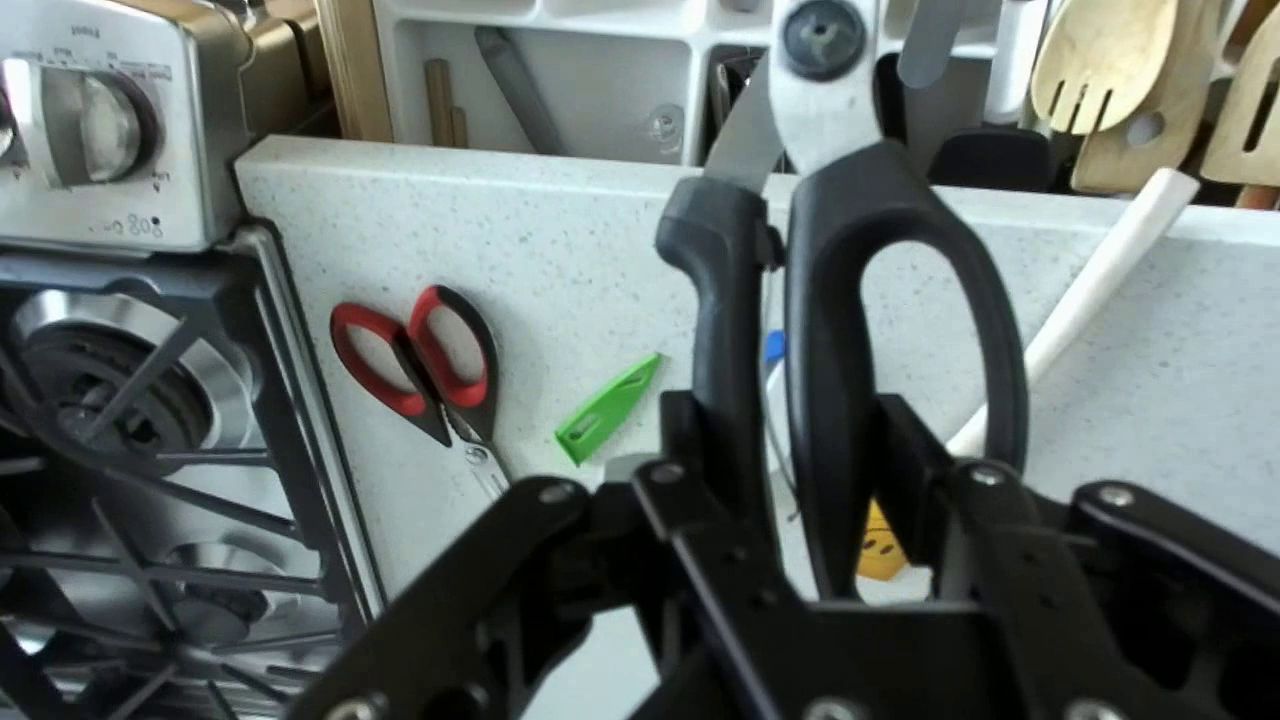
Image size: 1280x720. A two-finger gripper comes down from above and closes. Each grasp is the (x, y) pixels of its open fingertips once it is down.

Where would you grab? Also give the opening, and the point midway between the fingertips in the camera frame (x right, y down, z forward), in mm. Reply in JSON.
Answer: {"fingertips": [[331, 356], [377, 349]], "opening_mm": 30, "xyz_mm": [-170, -6, 429]}

